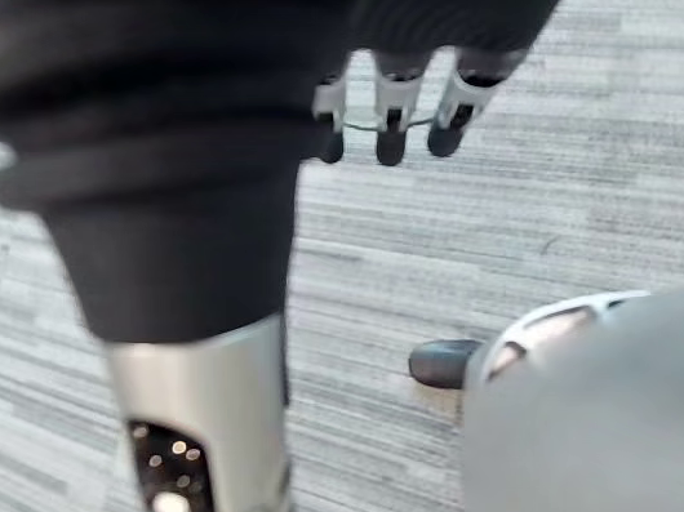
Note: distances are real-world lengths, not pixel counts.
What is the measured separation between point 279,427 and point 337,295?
588 millimetres

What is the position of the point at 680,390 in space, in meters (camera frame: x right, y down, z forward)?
(0.113, 0.045, 0.132)

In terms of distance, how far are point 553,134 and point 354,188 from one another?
315 millimetres

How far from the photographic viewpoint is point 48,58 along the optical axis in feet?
0.121

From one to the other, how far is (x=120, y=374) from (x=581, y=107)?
704 mm

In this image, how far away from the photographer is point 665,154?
55.2 cm

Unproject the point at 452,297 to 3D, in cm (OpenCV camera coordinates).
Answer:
(16.9, 6.3, 60.4)

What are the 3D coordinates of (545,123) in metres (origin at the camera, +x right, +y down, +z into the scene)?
(0.310, -0.204, 0.601)

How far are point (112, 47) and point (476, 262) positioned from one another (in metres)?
0.609

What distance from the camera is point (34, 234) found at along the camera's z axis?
850 mm

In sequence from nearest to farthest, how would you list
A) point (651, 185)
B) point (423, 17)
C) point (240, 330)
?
point (240, 330), point (423, 17), point (651, 185)

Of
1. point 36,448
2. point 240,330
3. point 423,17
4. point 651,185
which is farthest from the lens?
point 36,448

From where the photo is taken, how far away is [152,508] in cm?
6.0

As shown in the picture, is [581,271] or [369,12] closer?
[369,12]

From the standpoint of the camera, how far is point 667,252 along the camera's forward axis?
0.537 meters

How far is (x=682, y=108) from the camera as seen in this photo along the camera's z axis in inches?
21.77

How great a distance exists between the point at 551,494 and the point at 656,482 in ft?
0.158

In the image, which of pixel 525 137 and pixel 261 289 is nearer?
pixel 261 289

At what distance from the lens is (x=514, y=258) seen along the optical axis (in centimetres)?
58.8

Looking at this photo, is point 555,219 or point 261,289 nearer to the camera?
point 261,289

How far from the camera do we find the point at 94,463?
0.731m

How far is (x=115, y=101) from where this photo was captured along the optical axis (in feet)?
0.130

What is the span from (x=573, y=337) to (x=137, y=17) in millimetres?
232
